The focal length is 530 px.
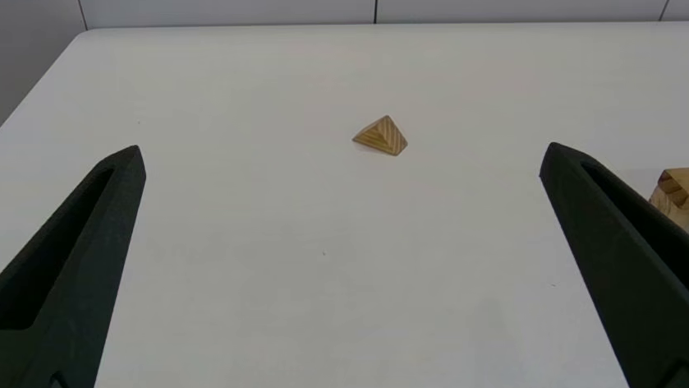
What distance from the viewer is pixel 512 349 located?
0.336m

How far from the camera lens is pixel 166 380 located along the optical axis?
0.309 m

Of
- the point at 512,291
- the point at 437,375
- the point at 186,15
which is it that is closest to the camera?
the point at 437,375

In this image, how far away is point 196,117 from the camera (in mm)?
527

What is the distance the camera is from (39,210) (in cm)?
41.5

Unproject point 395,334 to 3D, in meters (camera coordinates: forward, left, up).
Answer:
(0.340, -0.032, -0.089)

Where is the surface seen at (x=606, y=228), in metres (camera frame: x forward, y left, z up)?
(0.101, -0.048, -0.006)

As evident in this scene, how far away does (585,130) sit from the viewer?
1.735 ft

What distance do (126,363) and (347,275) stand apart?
154mm

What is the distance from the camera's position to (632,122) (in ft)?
1.778

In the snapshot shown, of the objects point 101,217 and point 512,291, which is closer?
point 101,217

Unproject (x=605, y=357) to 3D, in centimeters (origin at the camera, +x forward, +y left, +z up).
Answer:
(33.5, -15.9, -10.0)

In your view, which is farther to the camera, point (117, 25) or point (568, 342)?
point (117, 25)

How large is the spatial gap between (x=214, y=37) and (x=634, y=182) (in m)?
0.505

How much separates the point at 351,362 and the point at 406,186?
176 millimetres

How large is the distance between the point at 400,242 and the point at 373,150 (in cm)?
11.9

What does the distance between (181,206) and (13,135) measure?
21.3cm

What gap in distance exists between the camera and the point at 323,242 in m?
0.400

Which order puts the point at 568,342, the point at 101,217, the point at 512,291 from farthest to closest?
the point at 512,291, the point at 568,342, the point at 101,217

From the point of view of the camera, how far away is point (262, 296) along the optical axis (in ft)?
1.179

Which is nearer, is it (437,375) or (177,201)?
(437,375)

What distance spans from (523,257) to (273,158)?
227mm

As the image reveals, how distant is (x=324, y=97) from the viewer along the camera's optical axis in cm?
56.3
